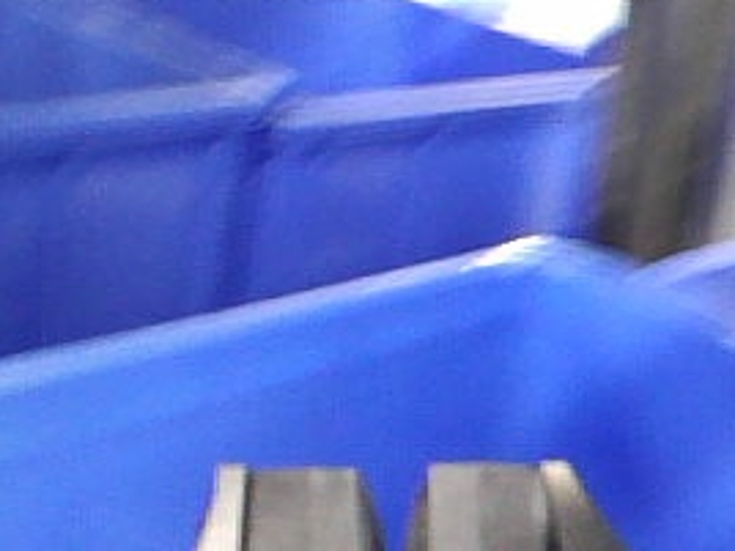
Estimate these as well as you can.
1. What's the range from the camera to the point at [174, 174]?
71.4 cm
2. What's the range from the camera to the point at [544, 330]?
60.5 cm
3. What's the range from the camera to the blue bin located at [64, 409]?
44.5 cm
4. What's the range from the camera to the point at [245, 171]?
74.8 cm
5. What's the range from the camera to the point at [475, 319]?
58.5 cm
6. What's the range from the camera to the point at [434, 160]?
84.8 cm
